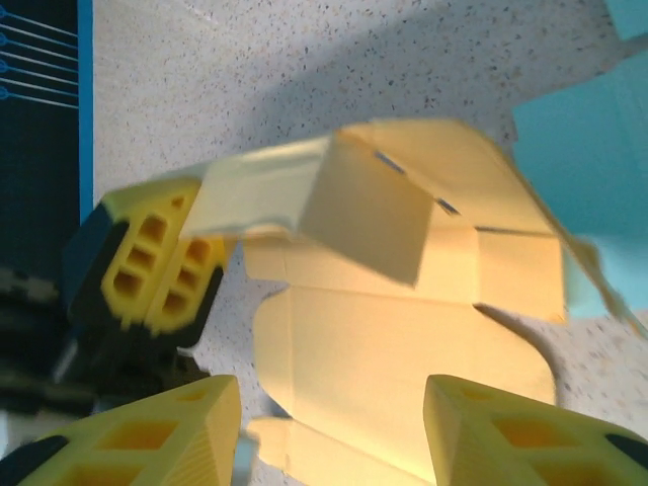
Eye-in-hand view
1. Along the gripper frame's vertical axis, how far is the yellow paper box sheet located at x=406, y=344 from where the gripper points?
8.0 cm down
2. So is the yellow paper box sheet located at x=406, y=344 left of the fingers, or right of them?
right
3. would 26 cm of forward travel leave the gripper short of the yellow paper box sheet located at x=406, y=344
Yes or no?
no
